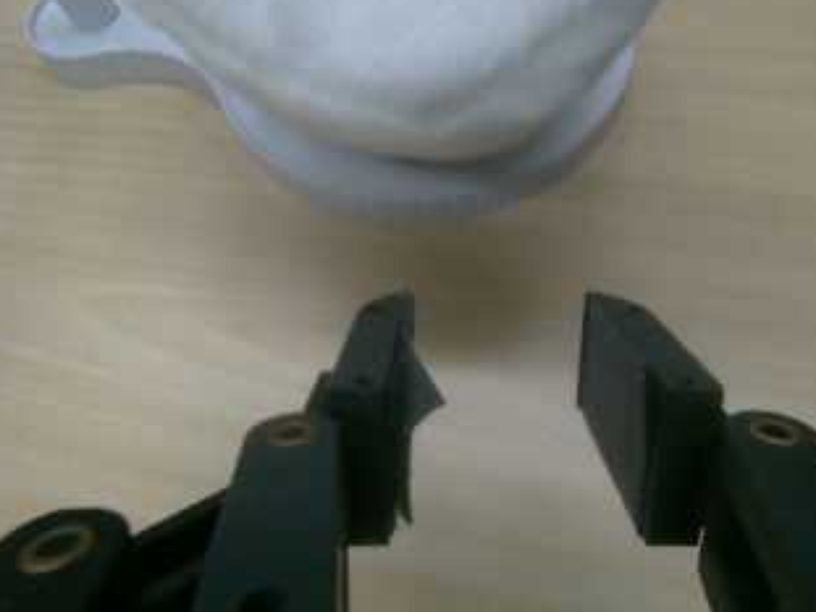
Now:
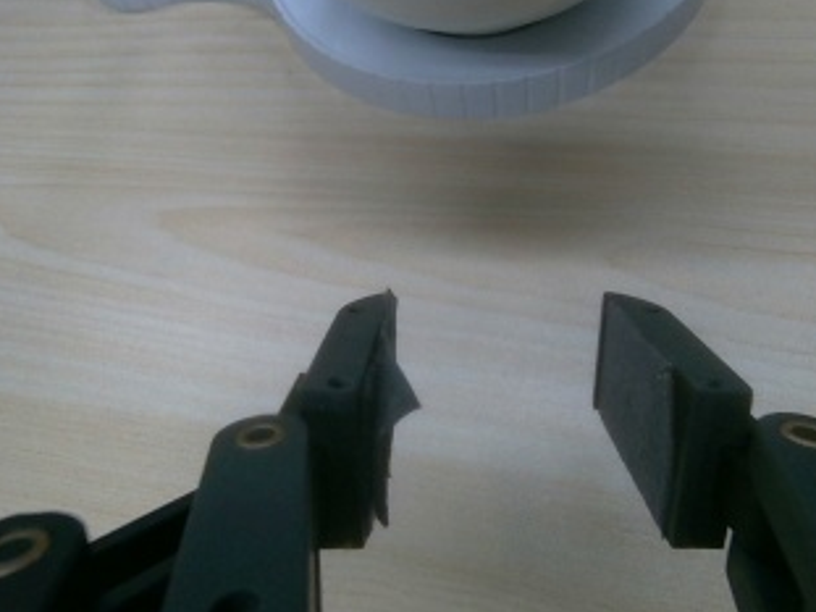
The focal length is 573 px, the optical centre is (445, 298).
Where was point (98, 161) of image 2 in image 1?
[37, 240]
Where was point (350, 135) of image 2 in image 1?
[285, 231]
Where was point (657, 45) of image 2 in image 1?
[568, 168]
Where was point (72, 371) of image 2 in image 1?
out of view
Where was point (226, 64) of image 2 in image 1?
[171, 149]
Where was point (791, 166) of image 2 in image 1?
[677, 290]
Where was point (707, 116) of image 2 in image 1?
[608, 237]
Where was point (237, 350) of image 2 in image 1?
[163, 442]
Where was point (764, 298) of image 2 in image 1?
hidden
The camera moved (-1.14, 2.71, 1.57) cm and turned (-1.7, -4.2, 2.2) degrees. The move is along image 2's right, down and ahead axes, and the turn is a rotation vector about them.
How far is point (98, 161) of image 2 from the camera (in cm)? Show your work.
In image 1: (37, 240)
Lens distortion: small
With the camera's turn undone = (37, 240) rotated by (1.7, 4.2, -2.2) degrees = (94, 240)
Shift in y = 240 - 161 = 79 px
Pixels from centre = 240 - 298 = -58 px
Depth = (focal length * move down - pixels from centre * move ahead) / shift = (573 * 2.71 - (-58) * 1.57) / 79 = (1552.83 - (-91.06)) / 79 = 1643.89 / 79 = 20.8 cm
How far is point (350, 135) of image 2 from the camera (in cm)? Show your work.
In image 1: (285, 231)
Lens distortion: small
With the camera's turn undone = (285, 231) rotated by (1.7, 4.2, -2.2) degrees = (326, 220)
Shift in y = 220 - 135 = 85 px
Pixels from centre = 220 - 298 = -78 px
Depth = (focal length * move down - pixels from centre * move ahead) / shift = (573 * 2.71 - (-78) * 1.57) / 85 = (1552.83 - (-122.46)) / 85 = 1675.29 / 85 = 19.7 cm
